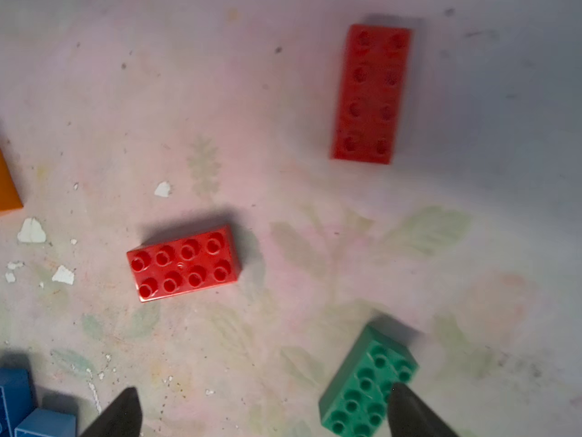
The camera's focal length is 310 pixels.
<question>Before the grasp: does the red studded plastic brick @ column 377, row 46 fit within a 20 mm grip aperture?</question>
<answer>nope</answer>
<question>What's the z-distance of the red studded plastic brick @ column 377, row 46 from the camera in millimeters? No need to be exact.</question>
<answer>I'd estimate 158 mm.</answer>
